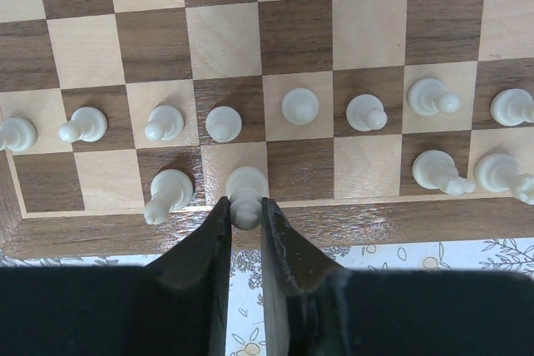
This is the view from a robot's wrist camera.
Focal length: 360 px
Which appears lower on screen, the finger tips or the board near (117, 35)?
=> The finger tips.
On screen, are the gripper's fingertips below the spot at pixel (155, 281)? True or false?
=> False.
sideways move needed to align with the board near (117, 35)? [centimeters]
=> 5.6 centimeters left.
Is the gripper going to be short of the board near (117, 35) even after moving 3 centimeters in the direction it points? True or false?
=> True.
